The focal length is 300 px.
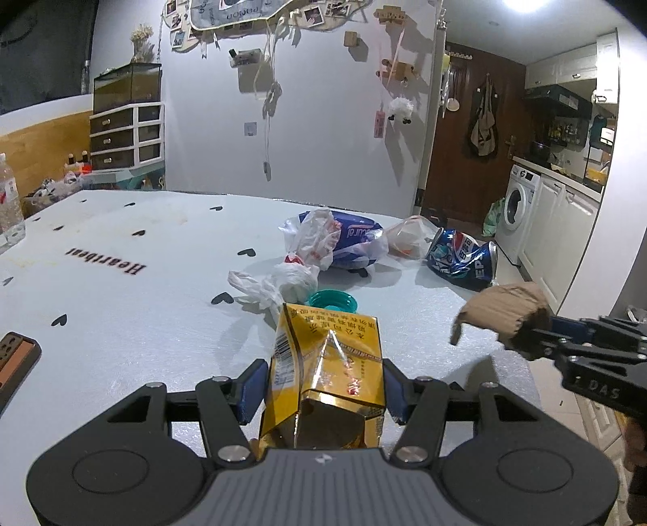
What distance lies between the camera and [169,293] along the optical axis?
332mm

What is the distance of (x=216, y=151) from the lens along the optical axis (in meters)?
1.142

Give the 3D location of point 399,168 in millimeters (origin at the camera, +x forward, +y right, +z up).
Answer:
(1013, 280, 466)

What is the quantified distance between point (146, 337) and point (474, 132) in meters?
3.239

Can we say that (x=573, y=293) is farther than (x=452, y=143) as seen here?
No

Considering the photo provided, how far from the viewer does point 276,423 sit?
115mm

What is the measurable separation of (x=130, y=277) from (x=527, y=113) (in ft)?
11.596

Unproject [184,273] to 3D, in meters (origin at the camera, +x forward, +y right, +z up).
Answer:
(0.370, -0.183, 0.030)

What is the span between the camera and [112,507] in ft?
0.118

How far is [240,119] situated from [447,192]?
8.148ft

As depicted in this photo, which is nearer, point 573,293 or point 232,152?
point 232,152

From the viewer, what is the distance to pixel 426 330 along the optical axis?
12.18 inches

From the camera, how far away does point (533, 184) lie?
75.34 inches

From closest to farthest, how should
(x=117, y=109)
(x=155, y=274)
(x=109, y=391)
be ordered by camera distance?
(x=109, y=391)
(x=155, y=274)
(x=117, y=109)

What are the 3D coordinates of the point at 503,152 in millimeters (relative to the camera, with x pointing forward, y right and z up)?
(2475, 1882, 1486)

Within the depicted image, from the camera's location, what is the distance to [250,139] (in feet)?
3.564

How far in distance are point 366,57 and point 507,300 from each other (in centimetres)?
104.1

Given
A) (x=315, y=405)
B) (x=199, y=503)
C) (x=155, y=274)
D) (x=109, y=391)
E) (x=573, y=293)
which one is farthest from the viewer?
(x=573, y=293)

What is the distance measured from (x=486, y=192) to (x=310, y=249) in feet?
10.328

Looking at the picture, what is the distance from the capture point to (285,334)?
0.487 ft

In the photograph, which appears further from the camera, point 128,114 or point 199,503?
point 128,114

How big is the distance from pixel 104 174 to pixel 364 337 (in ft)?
4.576

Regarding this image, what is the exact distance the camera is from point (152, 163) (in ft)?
3.723
